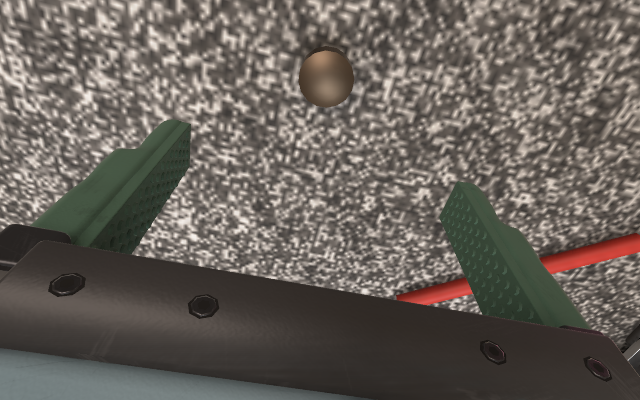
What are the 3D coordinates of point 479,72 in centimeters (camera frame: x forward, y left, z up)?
(29.6, -13.0, 10.4)

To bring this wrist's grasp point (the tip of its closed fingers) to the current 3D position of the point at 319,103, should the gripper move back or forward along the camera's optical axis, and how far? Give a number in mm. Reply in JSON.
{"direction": "forward", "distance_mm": 139}

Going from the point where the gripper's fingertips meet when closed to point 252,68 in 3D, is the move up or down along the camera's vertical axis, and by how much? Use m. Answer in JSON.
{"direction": "up", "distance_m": 0.097}

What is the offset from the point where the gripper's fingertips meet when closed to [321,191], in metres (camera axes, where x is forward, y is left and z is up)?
(0.209, 0.000, -0.003)

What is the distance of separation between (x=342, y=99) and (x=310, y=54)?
1.66 inches

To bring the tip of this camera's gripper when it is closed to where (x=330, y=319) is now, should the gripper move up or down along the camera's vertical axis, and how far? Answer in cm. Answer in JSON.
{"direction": "down", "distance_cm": 3.1}

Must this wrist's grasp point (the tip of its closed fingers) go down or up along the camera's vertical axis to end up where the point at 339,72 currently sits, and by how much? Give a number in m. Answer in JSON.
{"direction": "up", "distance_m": 0.086}

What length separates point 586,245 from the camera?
393mm

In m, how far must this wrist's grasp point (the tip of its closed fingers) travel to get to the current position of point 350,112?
0.178

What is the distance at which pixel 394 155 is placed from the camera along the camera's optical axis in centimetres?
33.8

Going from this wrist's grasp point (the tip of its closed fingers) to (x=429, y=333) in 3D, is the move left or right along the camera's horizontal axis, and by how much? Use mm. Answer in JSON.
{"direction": "right", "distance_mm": 18}

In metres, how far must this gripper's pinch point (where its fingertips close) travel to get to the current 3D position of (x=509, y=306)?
0.083

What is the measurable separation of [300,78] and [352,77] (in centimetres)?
4.0

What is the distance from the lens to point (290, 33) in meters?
0.282

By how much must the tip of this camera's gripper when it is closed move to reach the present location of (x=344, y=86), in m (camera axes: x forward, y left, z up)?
(0.129, -0.017, 0.077)

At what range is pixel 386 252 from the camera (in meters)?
0.404

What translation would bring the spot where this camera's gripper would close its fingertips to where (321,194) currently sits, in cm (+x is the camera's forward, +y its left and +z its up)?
(21.1, 0.0, -0.6)

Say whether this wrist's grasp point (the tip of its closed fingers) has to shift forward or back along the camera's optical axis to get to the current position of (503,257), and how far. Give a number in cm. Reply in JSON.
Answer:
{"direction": "back", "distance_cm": 3.9}

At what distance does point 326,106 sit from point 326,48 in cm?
4.4

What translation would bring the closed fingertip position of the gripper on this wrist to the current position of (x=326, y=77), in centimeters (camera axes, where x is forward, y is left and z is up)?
(12.4, -0.3, 8.2)
